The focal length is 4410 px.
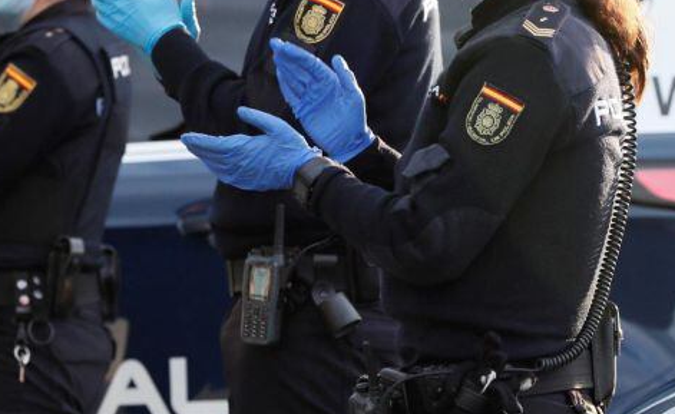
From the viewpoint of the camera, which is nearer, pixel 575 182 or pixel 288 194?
pixel 575 182

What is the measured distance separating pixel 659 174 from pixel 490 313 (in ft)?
8.62

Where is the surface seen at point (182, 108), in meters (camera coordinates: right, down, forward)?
(-0.26, -0.17, 7.50)

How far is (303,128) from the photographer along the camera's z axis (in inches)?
275

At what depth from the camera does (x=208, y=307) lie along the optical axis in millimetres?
8969

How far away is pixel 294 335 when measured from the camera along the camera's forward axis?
7.44 metres

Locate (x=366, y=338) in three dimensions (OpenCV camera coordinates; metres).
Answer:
(0.05, 0.22, 7.51)

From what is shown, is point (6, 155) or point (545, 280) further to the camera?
point (6, 155)

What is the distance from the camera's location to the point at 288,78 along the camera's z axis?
6736mm

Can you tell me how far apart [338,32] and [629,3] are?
34.1 inches

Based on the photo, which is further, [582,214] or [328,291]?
[328,291]

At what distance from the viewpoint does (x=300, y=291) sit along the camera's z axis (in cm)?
744

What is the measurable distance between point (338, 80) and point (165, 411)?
2363 millimetres

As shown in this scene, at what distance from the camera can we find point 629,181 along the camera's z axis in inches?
258

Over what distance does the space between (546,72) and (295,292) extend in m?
1.40

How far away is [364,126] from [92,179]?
1.80 metres

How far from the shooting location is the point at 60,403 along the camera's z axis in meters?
8.40

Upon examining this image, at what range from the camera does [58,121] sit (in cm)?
831

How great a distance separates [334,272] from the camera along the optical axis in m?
7.47

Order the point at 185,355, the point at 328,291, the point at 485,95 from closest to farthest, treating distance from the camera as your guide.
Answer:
the point at 485,95 < the point at 328,291 < the point at 185,355

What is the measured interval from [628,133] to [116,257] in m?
2.41

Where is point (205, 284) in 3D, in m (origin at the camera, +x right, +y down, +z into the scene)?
(-0.27, 0.16, 8.98)

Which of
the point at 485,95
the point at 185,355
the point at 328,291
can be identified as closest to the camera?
the point at 485,95
